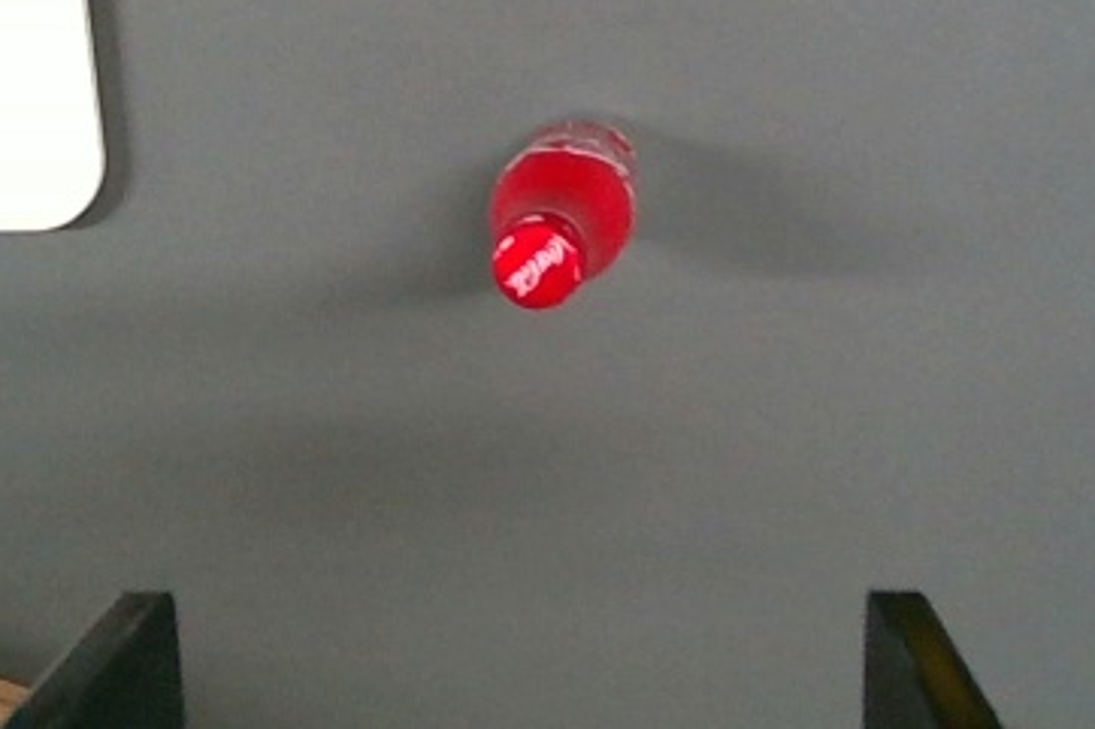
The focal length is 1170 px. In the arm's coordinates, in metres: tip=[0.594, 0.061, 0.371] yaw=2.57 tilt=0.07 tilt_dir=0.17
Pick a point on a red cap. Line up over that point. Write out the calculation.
Red cap: at (539, 255)
Spot straight below the gripper: (592, 258)
Gap right in the picture ≈ -0.015 m
Gap up in the picture ≈ 0.006 m
Picture right, in the arm's axes = (cos(yaw), sin(yaw)) = (cos(2.57), sin(2.57)) = (-0.841, 0.541)
Picture up, in the arm's axes = (-sin(yaw), cos(yaw)) = (-0.541, -0.841)
Move = gap right × picture right + gap up × picture up = -0.015 × (-0.841, 0.541) + 0.006 × (-0.541, -0.841) = (0.009, -0.013) m
Goal = tip + move = (0.594, 0.061) + (0.009, -0.013) = (0.603, 0.048) m
Distance to move = √(0.009² + (-0.013)²) = 0.016 m
Lined up before the move (within 0.02 m)? 0.016 < 0.02, so yes
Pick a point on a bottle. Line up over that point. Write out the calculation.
Bottle: at (564, 195)
Spot straight below the gripper: (592, 258)
Gap right in the picture ≈ -0.010 m
Gap up in the picture ≈ 0.019 m
Picture right, in the arm's axes = (cos(yaw), sin(yaw)) = (cos(2.57), sin(2.57)) = (-0.841, 0.541)
Picture up, in the arm's axes = (-sin(yaw), cos(yaw)) = (-0.541, -0.841)
Move = gap right × picture right + gap up × picture up = -0.010 × (-0.841, 0.541) + 0.019 × (-0.541, -0.841) = (-0.002, -0.021) m
Goal = tip + move = (0.594, 0.061) + (-0.002, -0.021) = (0.592, 0.040) m
Distance to move = √((-0.002)² + (-0.021)²) = 0.021 m
Lined up before the move (within 0.02 m)? 0.021 ≥ 0.02, so no
